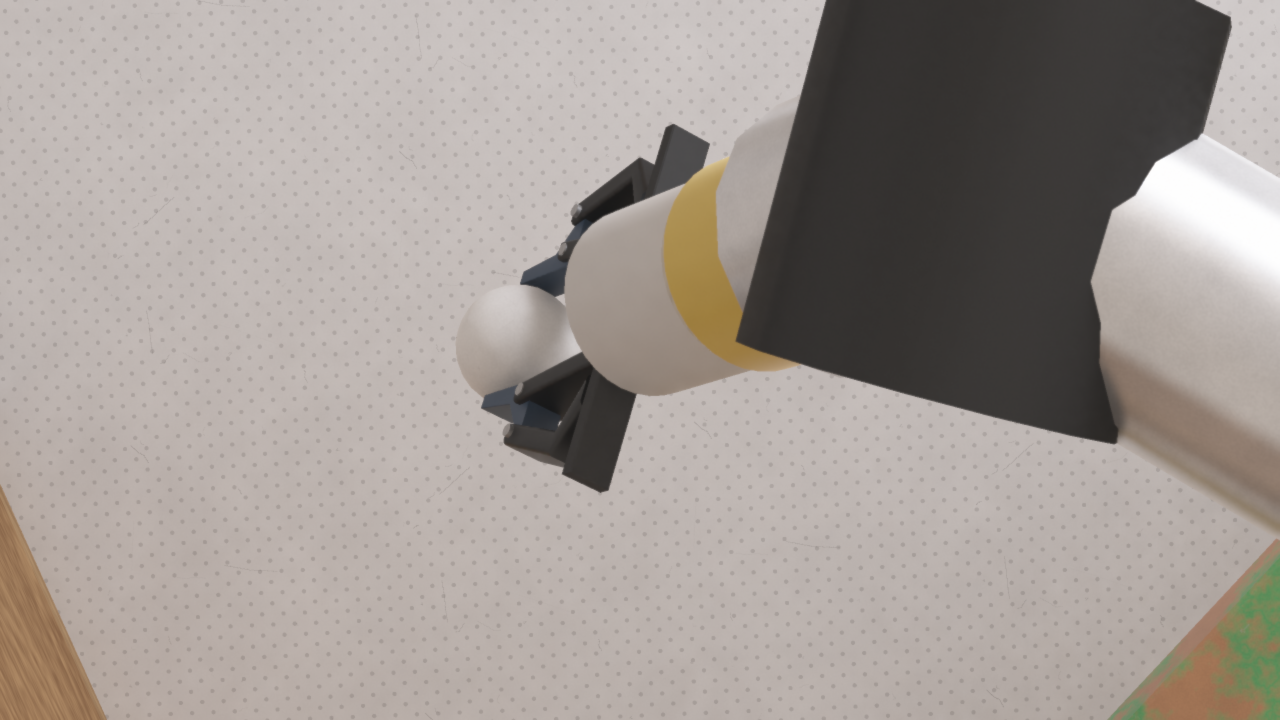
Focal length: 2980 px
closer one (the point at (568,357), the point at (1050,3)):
point at (1050,3)
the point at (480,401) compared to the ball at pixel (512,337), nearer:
ball at pixel (512,337)
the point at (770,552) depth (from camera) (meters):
1.9
